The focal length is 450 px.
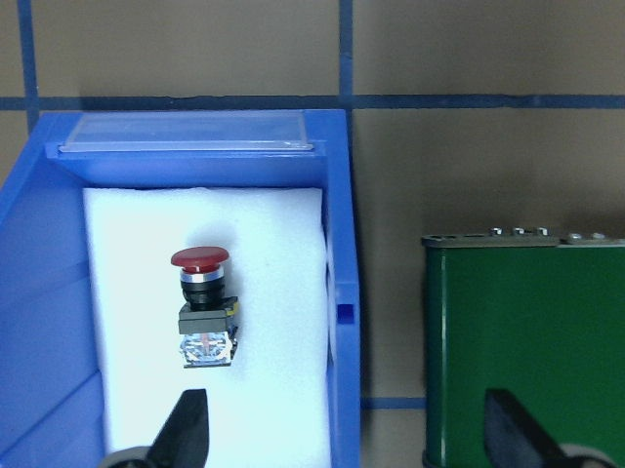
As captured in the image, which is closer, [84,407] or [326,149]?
[326,149]

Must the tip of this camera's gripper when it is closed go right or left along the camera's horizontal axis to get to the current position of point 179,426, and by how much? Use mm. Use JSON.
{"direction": "left", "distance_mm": 48}

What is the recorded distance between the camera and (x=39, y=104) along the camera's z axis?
1.123ft

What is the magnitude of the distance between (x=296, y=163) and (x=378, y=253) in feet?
0.355

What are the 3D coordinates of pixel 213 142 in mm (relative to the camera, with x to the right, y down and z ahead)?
(-63, -58, 279)

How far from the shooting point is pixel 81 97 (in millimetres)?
341

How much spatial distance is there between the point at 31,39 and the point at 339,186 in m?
0.268

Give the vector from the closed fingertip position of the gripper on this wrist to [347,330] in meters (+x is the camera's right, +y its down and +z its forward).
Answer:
(0.003, -0.012, 0.057)

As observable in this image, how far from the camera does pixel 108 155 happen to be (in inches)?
11.15

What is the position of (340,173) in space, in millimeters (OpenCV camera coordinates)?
(14, -36, 260)

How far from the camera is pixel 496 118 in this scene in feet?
1.115

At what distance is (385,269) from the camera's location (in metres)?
0.353

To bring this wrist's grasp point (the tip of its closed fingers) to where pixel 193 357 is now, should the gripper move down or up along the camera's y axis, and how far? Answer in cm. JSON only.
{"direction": "down", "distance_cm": 2.4}

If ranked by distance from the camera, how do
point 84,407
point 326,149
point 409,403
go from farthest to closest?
point 409,403 > point 84,407 > point 326,149

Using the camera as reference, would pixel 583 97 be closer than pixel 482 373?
No

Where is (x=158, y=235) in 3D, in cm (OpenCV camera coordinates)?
(-11.1, 0.0, 32.2)

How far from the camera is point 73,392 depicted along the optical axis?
306 mm

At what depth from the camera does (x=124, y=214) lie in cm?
32.0

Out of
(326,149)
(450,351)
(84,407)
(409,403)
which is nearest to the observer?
(326,149)

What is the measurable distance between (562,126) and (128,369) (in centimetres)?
37.3

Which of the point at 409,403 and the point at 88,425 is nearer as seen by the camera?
the point at 88,425

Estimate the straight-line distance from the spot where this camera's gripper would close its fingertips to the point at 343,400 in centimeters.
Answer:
6.8

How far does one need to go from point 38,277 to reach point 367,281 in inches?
8.81

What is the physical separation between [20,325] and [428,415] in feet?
0.849

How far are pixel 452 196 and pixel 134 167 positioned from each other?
230mm

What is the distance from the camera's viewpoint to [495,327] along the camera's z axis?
0.955ft

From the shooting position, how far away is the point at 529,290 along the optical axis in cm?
28.7
